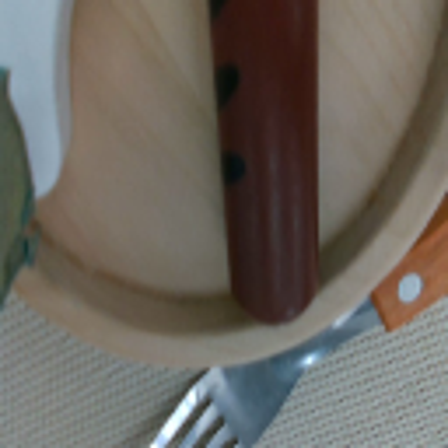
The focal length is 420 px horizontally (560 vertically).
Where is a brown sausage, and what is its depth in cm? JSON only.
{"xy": [267, 159], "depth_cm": 7.8}
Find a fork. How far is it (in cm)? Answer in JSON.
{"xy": [236, 411], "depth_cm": 11.5}
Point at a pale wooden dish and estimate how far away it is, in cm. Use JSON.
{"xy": [124, 264], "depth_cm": 9.5}
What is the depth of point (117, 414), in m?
0.11
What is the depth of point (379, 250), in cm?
9.0
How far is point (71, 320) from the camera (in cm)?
9.3
